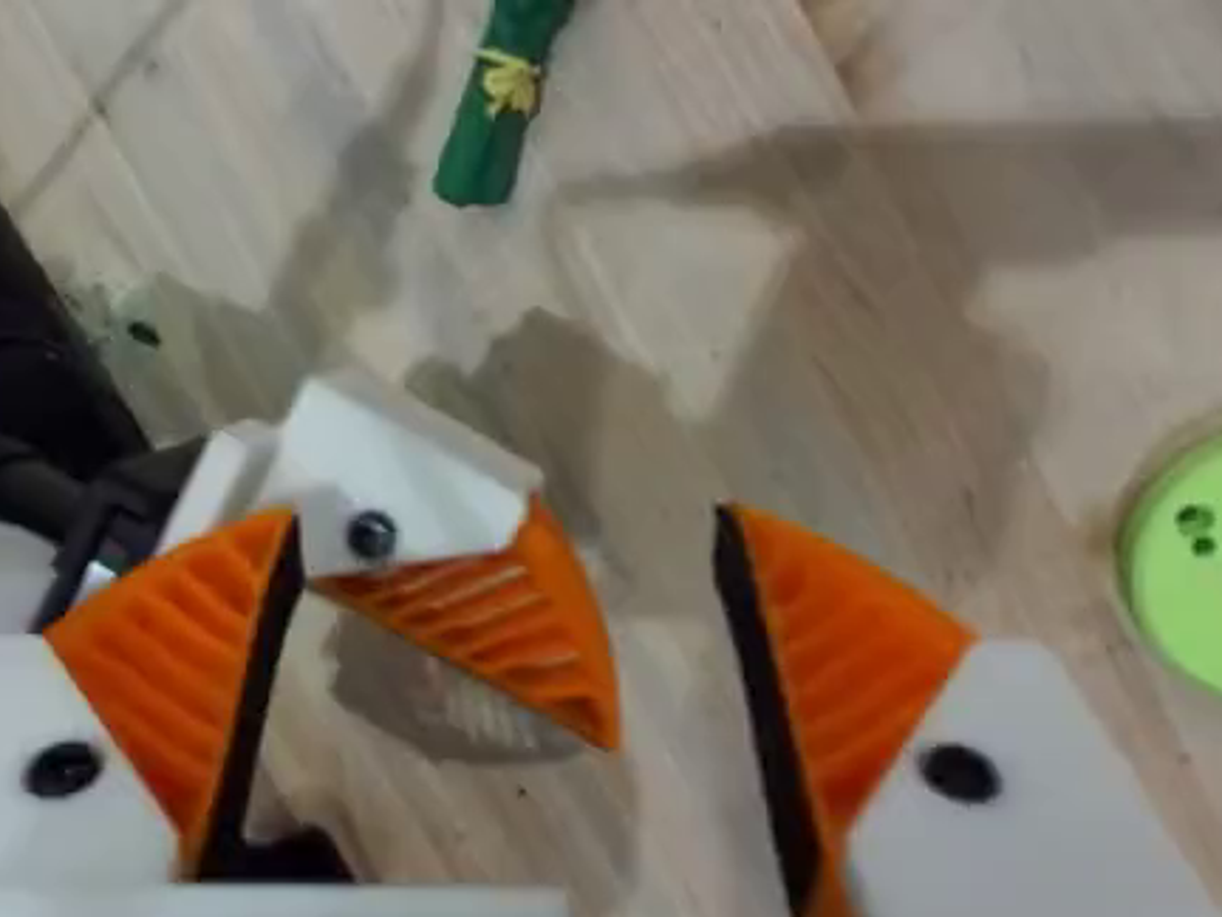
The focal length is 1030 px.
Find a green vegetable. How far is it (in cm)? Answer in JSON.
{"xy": [502, 103], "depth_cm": 32.9}
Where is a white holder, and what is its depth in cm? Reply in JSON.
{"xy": [391, 485], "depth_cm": 20.7}
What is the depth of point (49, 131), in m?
0.40
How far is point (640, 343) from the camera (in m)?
0.36
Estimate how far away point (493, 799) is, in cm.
42.7
